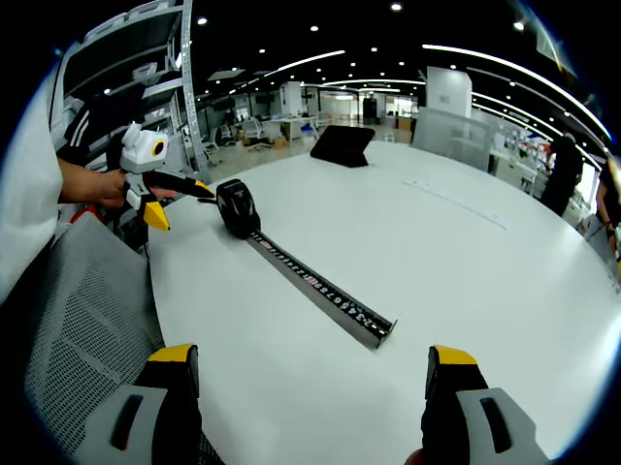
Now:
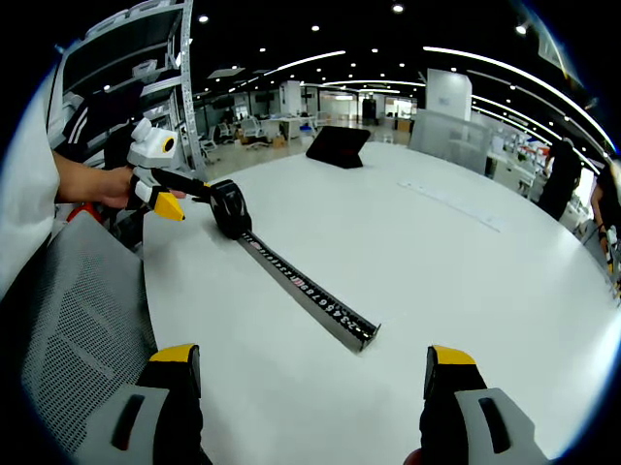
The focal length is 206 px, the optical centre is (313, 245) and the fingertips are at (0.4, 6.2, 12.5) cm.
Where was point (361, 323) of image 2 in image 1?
[377, 320]
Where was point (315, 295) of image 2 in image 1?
[329, 293]
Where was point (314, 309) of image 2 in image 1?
[329, 307]
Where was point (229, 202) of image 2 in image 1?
[238, 202]
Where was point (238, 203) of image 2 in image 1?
[246, 202]
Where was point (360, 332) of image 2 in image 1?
[376, 329]
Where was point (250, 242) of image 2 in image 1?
[260, 242]
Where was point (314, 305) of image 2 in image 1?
[329, 303]
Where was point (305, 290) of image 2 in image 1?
[318, 288]
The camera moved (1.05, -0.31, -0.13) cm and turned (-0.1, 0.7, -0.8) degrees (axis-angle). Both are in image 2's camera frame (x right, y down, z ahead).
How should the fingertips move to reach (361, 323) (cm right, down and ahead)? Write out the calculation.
Same point in image 1: (377, 320)
Lens distortion: too large to triangulate
Estimated depth ≈ 17.6 cm
Right of the camera ≈ 4.5 cm
Down from the camera ≈ 7.2 cm
Offset = (right, down, depth) - fingertips = (4.5, 7.2, 17.6) - (0.4, 6.2, 12.5) = (4.1, 1.0, 5.1) cm
Between the fingers? no
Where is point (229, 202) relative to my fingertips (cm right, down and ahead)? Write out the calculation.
Same point in image 1: (238, 202)
Lens distortion: small
Without the rotation = (238, 202) rotated by (0.1, -0.7, 0.8) degrees = (236, 200)
Shift in x = 236 - 229 = 7 px, too small to triangulate
Estimated depth ≈ 28.5 cm
Right of the camera ≈ -12.5 cm
Down from the camera ≈ -6.4 cm
Offset = (right, down, depth) - fingertips = (-12.5, -6.4, 28.5) - (0.4, 6.2, 12.5) = (-12.9, -12.6, 16.0) cm
Between the fingers? no
